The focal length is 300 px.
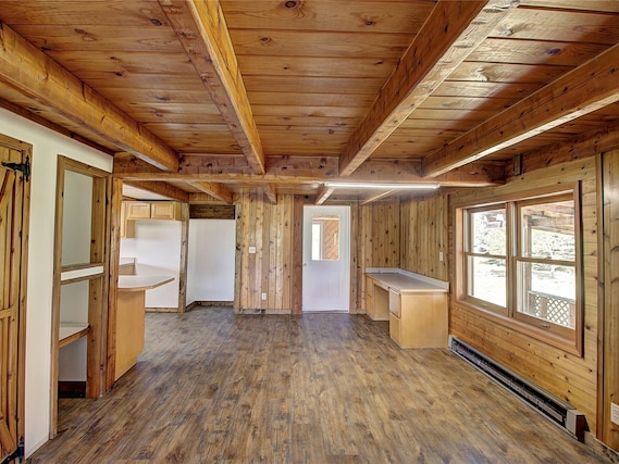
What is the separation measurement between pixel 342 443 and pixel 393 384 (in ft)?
3.48

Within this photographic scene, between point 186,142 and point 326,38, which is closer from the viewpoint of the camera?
point 326,38

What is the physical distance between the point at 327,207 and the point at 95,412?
4423mm

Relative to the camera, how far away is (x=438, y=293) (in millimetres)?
4023

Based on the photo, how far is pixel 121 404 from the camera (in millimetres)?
2540

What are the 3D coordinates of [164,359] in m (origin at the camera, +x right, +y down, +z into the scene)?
(-1.71, 1.50, 3.48)

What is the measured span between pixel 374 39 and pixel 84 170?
248 cm

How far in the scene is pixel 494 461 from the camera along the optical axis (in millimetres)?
1974

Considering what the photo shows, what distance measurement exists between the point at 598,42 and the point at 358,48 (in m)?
0.95

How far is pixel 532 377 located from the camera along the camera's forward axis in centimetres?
269

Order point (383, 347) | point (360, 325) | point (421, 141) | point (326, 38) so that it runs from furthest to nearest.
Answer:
point (360, 325), point (383, 347), point (421, 141), point (326, 38)

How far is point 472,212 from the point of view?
149 inches

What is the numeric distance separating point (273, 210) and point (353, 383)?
344 cm

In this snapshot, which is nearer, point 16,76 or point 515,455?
point 16,76

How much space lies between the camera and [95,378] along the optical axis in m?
2.64

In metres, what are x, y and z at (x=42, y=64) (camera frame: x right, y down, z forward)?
(-1.14, -0.71, 1.24)

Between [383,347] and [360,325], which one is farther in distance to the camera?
[360,325]

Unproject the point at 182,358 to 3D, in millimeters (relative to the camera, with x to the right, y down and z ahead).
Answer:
(-1522, 1505, 3517)

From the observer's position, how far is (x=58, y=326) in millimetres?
2163

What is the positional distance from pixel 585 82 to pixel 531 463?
2275 mm

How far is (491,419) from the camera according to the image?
95.4 inches

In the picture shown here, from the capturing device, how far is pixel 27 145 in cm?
190

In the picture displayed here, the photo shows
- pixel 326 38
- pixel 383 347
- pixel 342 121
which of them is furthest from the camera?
pixel 383 347
